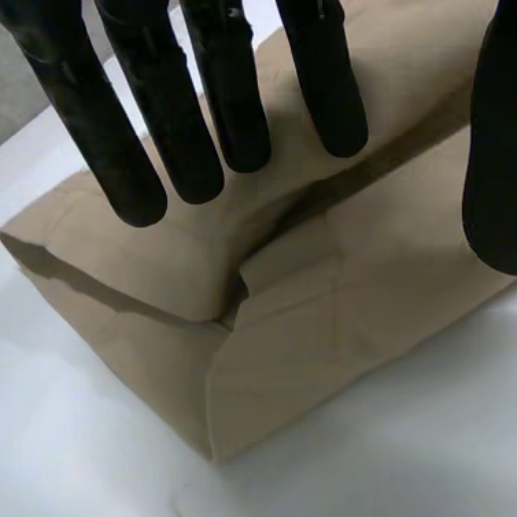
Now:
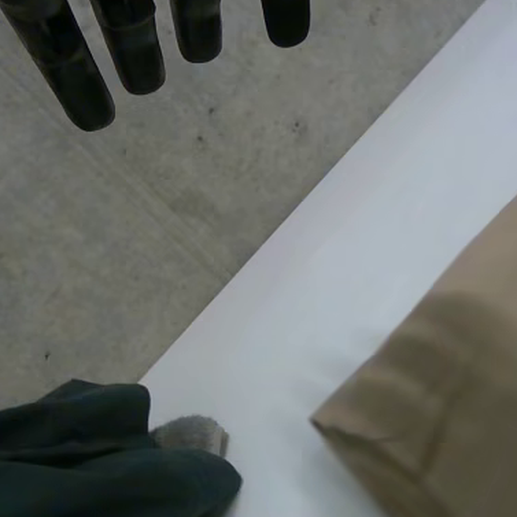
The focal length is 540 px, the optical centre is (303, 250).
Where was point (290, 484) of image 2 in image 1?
[53, 325]
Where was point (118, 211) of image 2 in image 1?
out of view
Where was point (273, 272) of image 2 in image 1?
[40, 143]
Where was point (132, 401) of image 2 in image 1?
out of view
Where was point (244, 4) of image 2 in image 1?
out of view
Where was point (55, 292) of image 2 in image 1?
out of view
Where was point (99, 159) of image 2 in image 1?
out of view
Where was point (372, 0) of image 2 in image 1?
out of view
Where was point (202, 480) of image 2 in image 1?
out of view
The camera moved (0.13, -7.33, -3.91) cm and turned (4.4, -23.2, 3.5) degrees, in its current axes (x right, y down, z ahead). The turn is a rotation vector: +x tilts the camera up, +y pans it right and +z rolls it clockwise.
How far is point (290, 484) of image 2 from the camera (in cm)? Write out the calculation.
Match in image 1: (53, 325)
Lens distortion: small
Without the rotation = (53, 325) rotated by (-4.4, 23.2, -3.5) degrees = (292, 367)
Parallax in y = 367 - 484 = -117 px
Pixels from centre = 367 - 250 = 117 px
Depth = (focal length · move down - pixels from centre · move ahead) / parallax = (540 · (-7.33) - 117 · (-3.91)) / (-117) = (-3958.2 - (-457.47)) / (-117) = -3500.73 / (-117) = 29.9 cm
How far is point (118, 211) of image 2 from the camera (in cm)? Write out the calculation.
Match in image 1: out of view, so can't triangulate
Depth ≈ 63.7 cm
